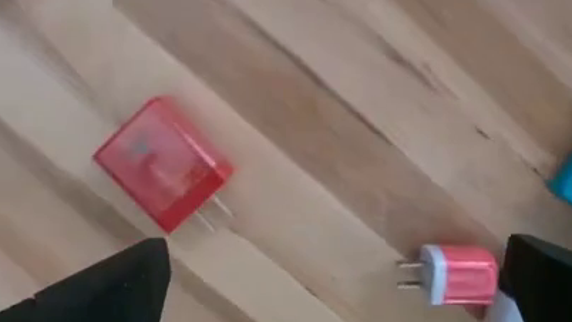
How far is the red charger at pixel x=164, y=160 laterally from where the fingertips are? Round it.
Left: 3 inches.

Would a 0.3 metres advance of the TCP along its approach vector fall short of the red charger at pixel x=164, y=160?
No.

